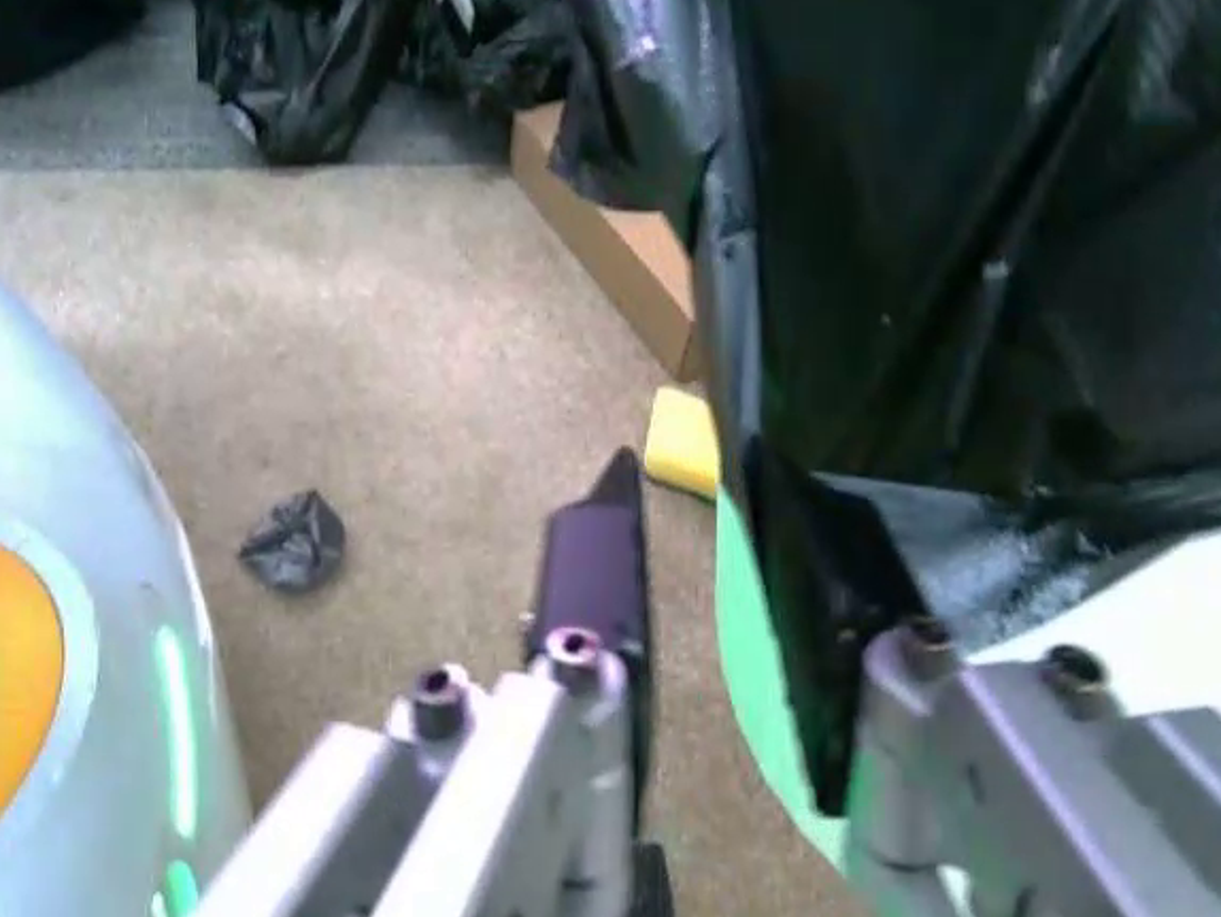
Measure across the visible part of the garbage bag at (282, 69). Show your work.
True size ≈ 19.2 cm
Edges: (198, 69), (394, 69)
Size in pixels = 394 − 198 = 196 px
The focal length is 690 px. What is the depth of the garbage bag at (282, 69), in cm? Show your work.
Depth = focal length × true size ÷ size in pixels = 690 × 19.2 ÷ 196 = 67.6 cm
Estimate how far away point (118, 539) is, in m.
0.223
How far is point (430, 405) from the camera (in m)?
0.565
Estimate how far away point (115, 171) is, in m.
0.620
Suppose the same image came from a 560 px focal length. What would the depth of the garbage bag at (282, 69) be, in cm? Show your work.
Depth = focal length × true size ÷ size in pixels = 560 × 19.2 ÷ 196 = 54.9 cm
